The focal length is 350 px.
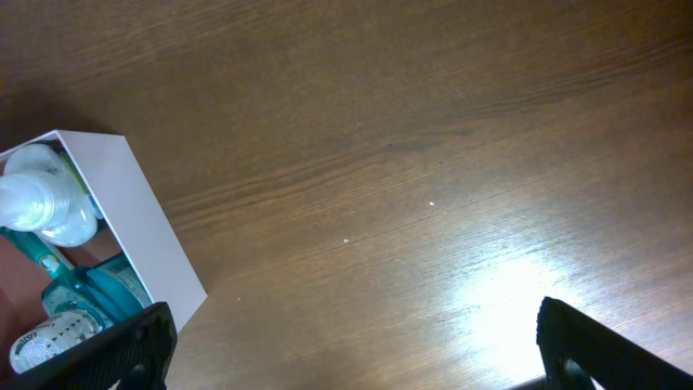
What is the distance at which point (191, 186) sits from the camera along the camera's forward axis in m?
0.367

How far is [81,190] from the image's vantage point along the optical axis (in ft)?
0.873

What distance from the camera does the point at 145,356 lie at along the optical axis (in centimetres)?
8.2

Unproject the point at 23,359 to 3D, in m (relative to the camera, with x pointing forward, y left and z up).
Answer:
(0.206, 0.189, -0.097)

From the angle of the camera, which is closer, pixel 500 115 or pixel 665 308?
pixel 500 115

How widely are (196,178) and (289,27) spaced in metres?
0.182

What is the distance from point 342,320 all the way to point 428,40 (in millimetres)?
315

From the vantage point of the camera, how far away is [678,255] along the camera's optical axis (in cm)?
40.7

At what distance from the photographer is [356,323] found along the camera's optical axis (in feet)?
1.296

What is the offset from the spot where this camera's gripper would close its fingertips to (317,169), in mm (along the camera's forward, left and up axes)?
(277, 27, 61)

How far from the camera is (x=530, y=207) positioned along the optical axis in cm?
39.1

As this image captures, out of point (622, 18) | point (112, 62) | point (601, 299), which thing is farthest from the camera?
point (601, 299)

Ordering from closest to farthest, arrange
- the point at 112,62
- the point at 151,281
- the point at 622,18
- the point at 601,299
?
the point at 151,281
the point at 112,62
the point at 622,18
the point at 601,299

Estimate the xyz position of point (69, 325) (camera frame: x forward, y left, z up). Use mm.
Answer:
(224, 176, -85)

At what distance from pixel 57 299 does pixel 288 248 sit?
0.646 ft

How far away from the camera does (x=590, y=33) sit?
372 millimetres

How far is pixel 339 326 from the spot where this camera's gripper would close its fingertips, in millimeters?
321

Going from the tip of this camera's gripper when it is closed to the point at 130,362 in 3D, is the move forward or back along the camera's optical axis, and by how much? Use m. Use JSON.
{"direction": "back", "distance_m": 0.018}

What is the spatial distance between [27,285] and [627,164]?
2.185ft

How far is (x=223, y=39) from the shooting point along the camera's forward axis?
35.2 centimetres

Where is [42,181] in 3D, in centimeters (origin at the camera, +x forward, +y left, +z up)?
(24.0, 20.7, 0.9)

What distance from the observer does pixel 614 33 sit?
37.3 cm

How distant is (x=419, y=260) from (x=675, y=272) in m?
0.306

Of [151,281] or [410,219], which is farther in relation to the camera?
[410,219]

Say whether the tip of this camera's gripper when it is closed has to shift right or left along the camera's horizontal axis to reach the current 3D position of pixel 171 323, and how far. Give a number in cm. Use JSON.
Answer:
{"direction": "left", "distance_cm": 4.7}

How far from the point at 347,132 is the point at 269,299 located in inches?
7.88
